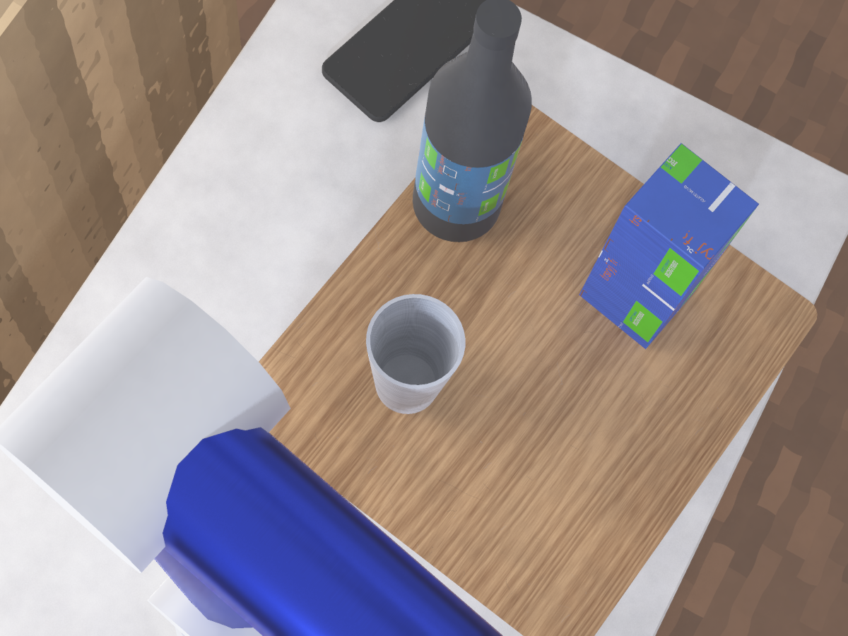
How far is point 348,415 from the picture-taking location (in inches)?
45.27

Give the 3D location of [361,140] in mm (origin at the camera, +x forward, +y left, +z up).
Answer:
(1229, 54, 153)

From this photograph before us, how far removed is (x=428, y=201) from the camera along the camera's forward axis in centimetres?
115.3

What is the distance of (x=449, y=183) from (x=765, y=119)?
3.368 ft

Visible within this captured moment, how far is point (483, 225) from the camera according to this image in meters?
1.18

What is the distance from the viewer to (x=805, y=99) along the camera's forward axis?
2.01m

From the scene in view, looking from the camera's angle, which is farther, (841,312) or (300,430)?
(841,312)

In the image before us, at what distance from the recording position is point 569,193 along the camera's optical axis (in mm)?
1226

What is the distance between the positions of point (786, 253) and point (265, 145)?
1.492ft

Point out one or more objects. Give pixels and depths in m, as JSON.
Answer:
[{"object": "bottle", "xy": [473, 130], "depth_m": 1.018}, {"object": "box", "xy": [666, 244], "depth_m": 1.018}]

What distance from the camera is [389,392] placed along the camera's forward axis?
1.09 m

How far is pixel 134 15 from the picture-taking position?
1.33m

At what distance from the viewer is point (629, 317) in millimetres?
1159

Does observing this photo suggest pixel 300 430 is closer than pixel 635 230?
No

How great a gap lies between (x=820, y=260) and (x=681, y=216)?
0.26 m

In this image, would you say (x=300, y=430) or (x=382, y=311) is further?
(x=300, y=430)

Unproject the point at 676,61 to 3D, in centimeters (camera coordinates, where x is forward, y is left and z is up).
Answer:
(202.0, -35.7, 36.3)

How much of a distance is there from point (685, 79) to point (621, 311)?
936mm
